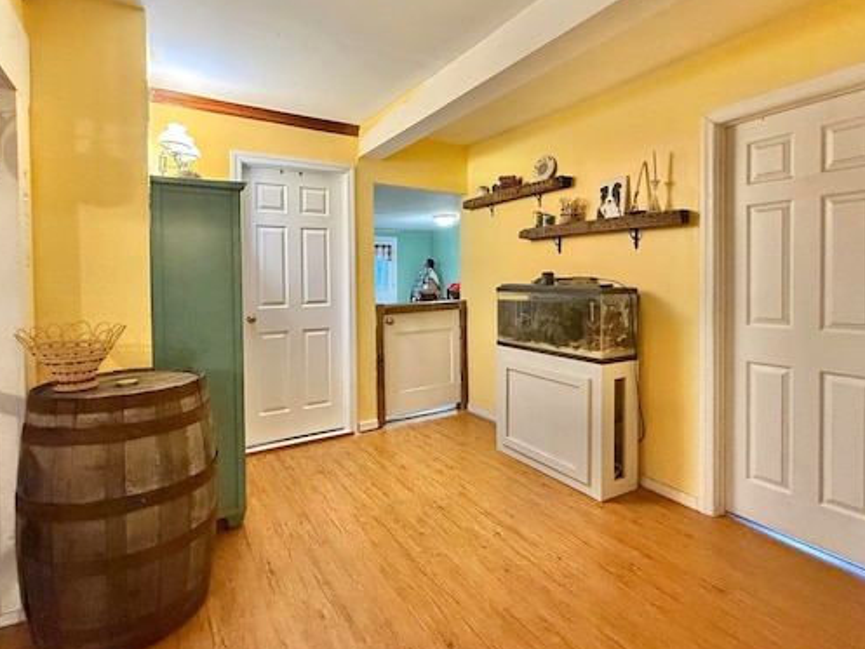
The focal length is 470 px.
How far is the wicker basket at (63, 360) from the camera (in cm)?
144.2
